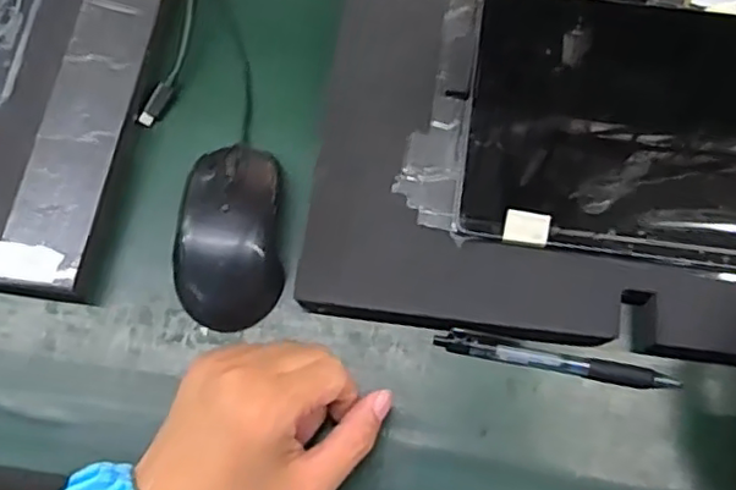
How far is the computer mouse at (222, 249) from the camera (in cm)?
43.3
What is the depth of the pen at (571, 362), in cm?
41.8
